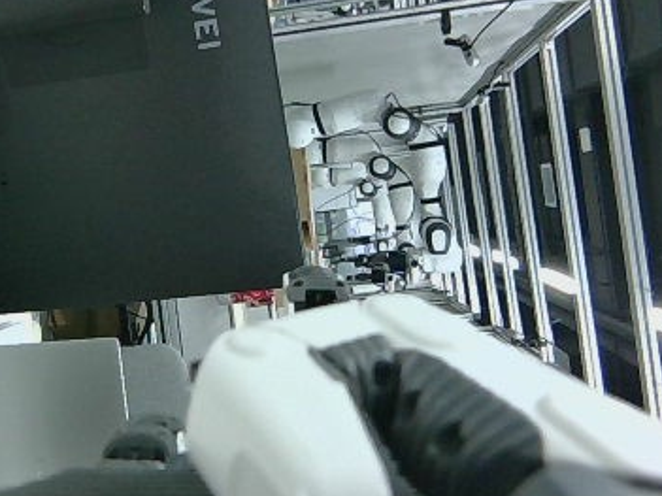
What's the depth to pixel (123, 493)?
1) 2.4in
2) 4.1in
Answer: 2
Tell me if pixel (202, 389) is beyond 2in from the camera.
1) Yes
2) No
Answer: 1
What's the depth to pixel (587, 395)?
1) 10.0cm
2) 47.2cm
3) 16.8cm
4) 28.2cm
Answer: 1
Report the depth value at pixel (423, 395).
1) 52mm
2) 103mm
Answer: 2
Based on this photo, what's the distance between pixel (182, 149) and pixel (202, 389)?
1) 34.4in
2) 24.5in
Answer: 2
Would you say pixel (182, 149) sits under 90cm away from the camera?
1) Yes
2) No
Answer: 1
